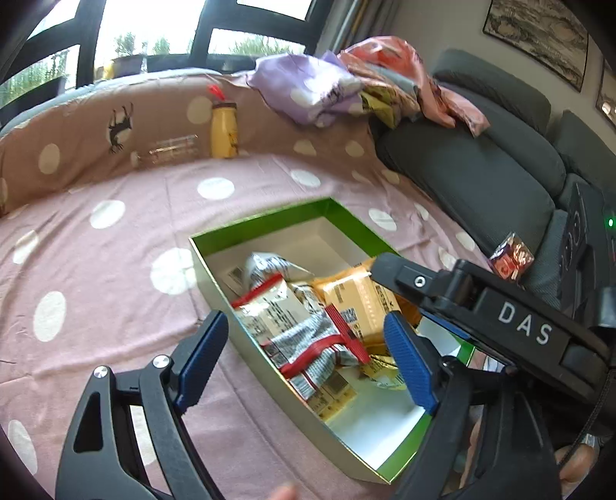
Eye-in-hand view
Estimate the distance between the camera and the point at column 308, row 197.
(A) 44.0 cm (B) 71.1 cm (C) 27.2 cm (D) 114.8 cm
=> A
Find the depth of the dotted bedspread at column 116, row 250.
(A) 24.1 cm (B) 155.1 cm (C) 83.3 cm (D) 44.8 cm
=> A
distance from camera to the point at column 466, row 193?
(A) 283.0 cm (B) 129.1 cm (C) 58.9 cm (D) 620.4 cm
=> C
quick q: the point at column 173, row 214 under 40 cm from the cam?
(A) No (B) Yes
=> B
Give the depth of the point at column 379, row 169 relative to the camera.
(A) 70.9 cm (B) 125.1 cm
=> A
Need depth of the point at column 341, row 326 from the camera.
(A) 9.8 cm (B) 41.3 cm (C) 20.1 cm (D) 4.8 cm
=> C
